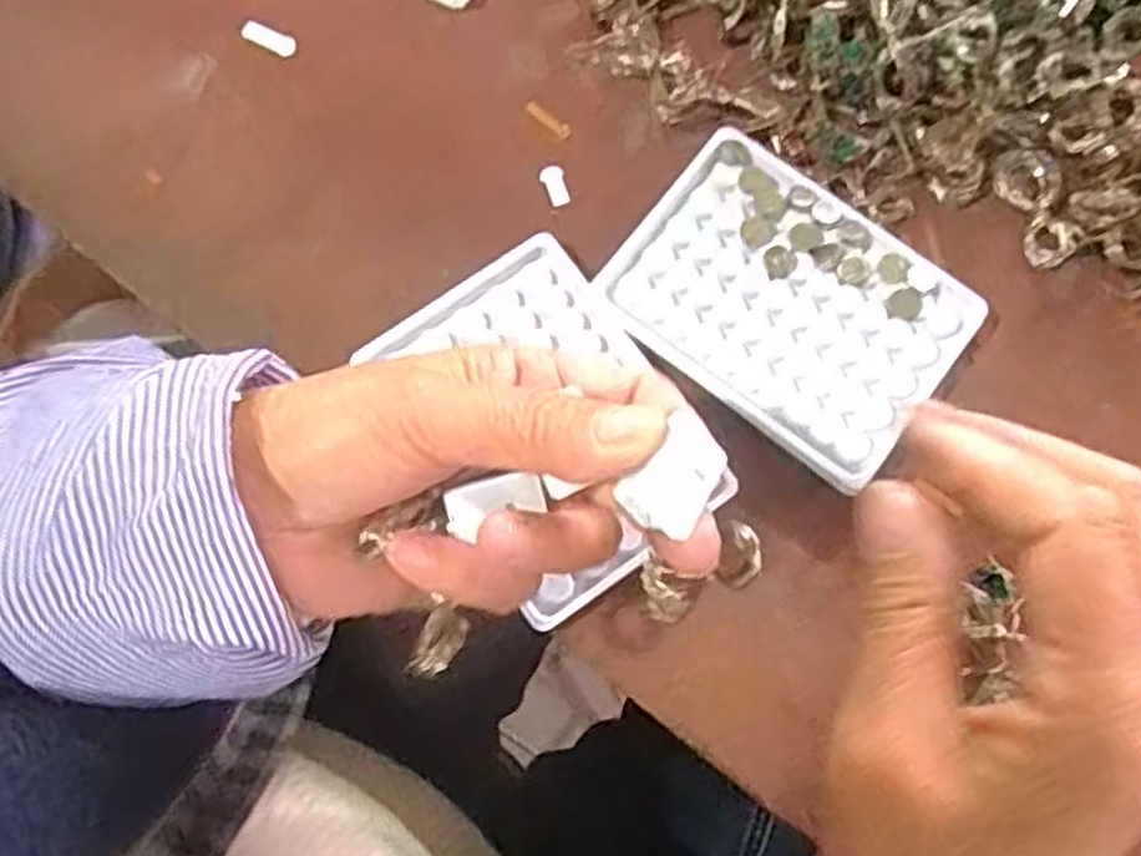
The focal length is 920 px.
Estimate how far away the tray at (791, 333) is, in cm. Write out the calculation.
Edges: (664, 192), (935, 393)
Physical size ≈ 13.4 cm
Size in pixels = √((935 − 664)² + (393 − 192)²) = 337 px
Depth = focal length × physical size ÷ size in pixels = 920 × 13.4 ÷ 337 = 36.6 cm
